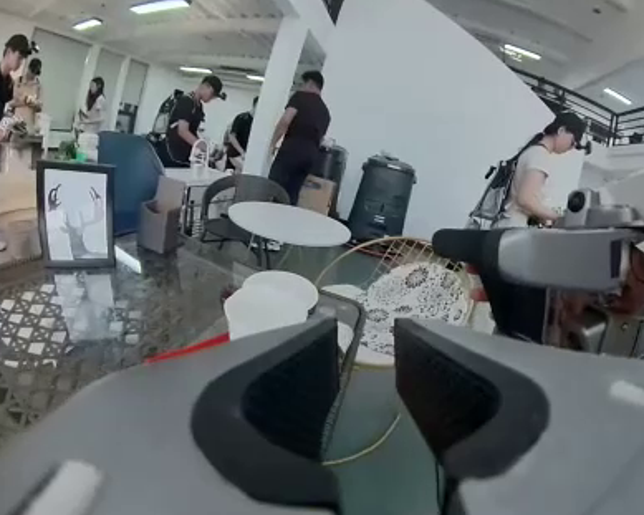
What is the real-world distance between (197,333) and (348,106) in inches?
122.48

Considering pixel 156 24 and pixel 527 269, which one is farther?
pixel 156 24

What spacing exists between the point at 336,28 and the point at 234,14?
4.942 ft

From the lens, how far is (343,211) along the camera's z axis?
310.2 centimetres

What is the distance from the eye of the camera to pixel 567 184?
2.24m

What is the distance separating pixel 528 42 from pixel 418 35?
4435mm

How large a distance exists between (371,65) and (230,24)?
2156 millimetres

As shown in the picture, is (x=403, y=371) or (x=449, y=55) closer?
(x=403, y=371)

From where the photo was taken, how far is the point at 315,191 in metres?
2.45

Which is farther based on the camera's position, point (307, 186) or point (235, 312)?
point (307, 186)

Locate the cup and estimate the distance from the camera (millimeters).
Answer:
[270,310], 356 millimeters

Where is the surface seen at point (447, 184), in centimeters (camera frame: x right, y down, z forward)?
(151.0, -83.5, 266.1)

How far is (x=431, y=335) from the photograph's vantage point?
0.09 meters

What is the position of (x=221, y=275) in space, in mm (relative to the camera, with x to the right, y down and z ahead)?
(-221, 45, 554)

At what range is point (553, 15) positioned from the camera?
2.18 metres

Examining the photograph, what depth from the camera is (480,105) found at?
2.25 m

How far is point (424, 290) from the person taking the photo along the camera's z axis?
32.83 inches

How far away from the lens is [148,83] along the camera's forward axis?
16.046ft
